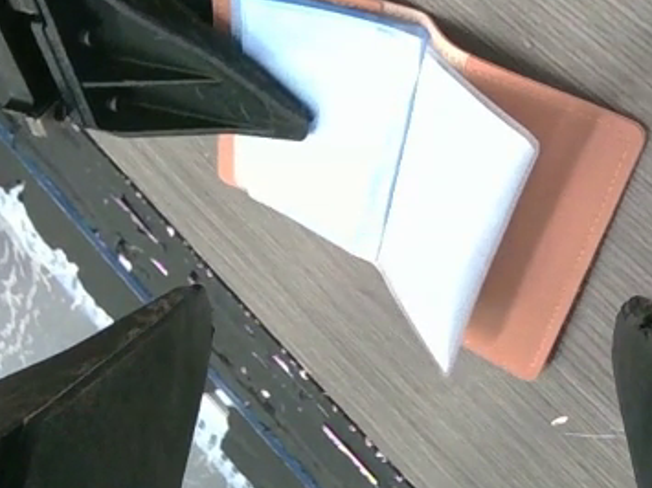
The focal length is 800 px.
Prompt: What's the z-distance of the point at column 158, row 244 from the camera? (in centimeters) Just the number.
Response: 42.8

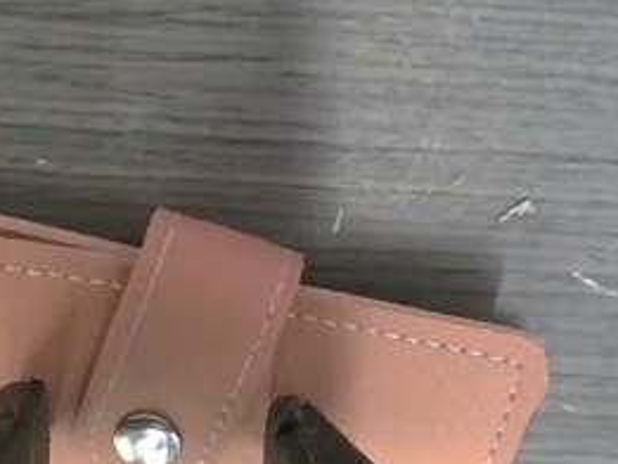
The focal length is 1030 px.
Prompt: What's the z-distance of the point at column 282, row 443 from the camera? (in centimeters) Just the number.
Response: 12.2

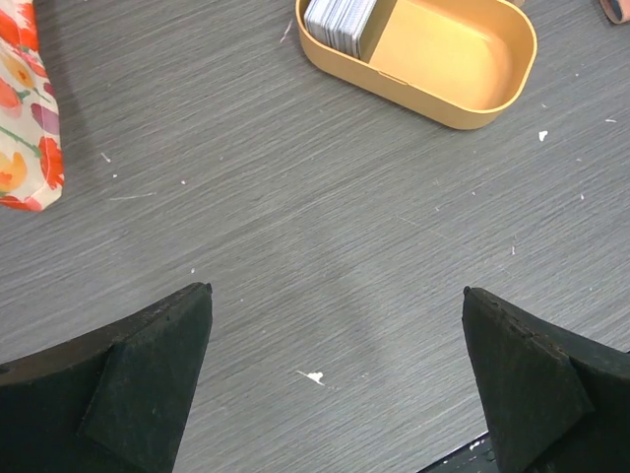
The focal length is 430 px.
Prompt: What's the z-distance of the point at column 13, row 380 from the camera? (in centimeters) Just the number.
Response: 6.4

